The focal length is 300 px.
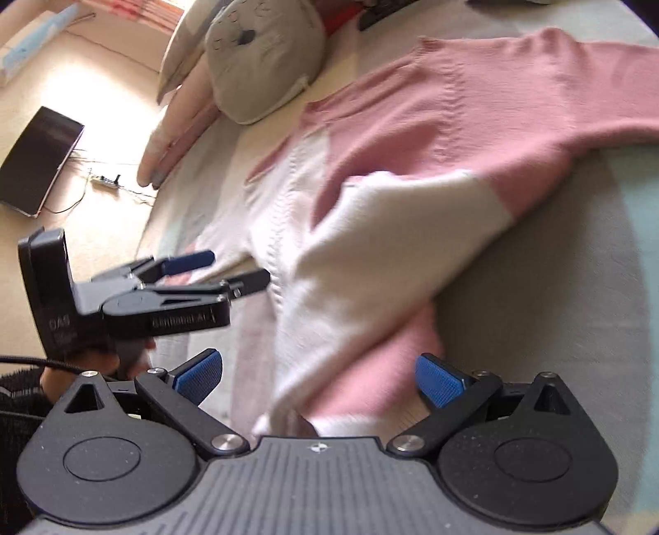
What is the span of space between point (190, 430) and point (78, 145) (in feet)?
7.46

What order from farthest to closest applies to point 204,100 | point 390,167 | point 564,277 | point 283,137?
point 204,100 > point 283,137 > point 390,167 > point 564,277

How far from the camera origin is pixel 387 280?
0.19m

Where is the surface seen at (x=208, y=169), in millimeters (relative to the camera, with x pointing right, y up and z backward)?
(-291, 293, -732)

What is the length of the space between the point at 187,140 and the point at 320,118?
877 millimetres

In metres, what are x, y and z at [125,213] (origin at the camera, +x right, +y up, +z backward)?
(-1.250, 0.439, -1.661)

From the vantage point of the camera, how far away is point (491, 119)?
186mm

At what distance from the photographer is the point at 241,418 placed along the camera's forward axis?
33.8cm

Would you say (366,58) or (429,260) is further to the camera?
(366,58)

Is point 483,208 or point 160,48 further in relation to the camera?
point 160,48

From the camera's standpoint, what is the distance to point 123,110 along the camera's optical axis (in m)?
1.67

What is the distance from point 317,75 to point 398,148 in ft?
1.05

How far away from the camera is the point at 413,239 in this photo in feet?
0.58

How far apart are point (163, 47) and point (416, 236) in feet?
9.27

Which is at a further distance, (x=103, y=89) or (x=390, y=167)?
(x=103, y=89)

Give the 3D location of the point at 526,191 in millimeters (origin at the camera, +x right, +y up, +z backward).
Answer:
(128, 55, -152)

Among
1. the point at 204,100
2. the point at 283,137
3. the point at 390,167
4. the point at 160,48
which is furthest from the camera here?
the point at 160,48

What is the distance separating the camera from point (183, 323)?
16.7 centimetres

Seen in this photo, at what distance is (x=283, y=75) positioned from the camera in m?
0.47

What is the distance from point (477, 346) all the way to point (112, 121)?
2437 mm

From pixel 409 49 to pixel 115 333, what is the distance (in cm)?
41.4

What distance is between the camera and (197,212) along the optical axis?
0.68 meters

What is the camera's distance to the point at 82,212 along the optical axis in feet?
4.75
